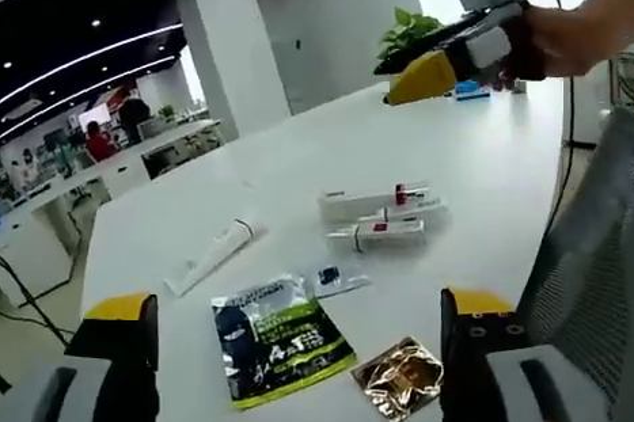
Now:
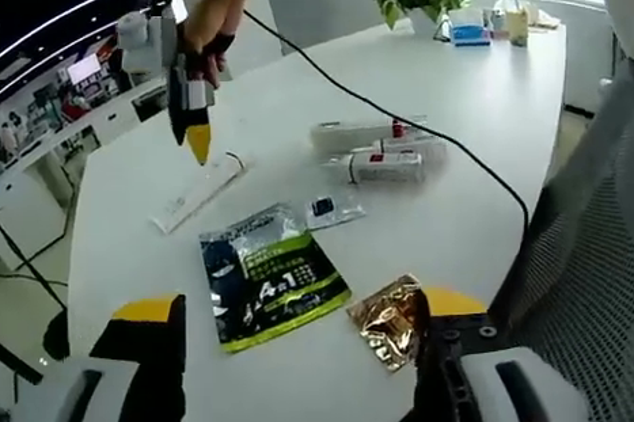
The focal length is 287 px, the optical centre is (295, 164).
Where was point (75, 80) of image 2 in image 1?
[85, 128]
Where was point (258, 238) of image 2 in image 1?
[268, 304]
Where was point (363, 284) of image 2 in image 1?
[366, 348]
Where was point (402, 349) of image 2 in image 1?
[403, 404]
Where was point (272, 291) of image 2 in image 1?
[281, 354]
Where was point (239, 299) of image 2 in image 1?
[250, 360]
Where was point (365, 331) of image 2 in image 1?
[369, 390]
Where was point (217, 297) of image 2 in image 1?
[229, 359]
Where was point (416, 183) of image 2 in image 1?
[418, 248]
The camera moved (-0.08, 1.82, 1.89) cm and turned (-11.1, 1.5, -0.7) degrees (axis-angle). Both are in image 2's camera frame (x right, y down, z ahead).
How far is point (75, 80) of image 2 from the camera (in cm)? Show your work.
Match in image 1: (85, 128)
Lens distortion: too large to triangulate
Depth ≈ 363.3 cm
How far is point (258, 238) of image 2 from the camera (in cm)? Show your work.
Match in image 1: (268, 304)
Lens distortion: too large to triangulate
Depth ≈ 29.5 cm
